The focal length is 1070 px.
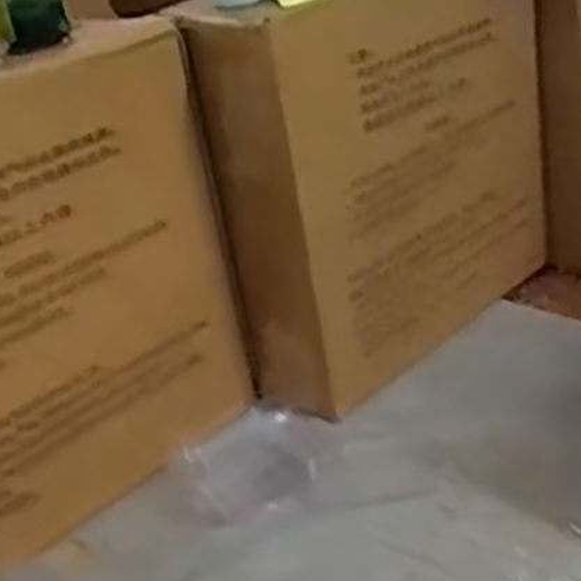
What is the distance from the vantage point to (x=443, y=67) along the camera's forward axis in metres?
0.738

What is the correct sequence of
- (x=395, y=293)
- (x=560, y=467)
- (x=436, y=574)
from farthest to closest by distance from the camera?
(x=395, y=293) > (x=560, y=467) > (x=436, y=574)

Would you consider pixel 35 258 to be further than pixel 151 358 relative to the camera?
No

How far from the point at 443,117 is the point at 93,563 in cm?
37.6

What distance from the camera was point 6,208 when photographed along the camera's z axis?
59.5 cm

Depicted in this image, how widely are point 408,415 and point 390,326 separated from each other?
0.074 metres

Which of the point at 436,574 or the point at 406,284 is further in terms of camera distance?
the point at 406,284

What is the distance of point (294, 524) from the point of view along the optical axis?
0.636 m

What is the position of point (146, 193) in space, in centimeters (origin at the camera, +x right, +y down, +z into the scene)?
(-9.0, -6.1, 66.8)

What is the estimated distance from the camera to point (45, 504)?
2.116 feet

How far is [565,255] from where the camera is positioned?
2.907 ft

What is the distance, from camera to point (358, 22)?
668 mm

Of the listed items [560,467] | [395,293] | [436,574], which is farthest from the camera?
[395,293]

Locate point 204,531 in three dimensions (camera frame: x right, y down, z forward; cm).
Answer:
(-5.1, 14.2, 64.3)

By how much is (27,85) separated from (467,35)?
32.5 cm

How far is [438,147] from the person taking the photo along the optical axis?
2.480 ft

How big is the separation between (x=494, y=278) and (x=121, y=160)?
34.5 centimetres

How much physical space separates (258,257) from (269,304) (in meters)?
0.033

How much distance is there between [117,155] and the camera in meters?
0.643

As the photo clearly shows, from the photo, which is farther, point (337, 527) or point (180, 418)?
point (180, 418)

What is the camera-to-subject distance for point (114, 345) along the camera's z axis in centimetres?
67.4

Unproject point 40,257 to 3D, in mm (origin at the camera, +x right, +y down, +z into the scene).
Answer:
(-143, -19, 622)

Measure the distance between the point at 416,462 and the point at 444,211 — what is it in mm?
205
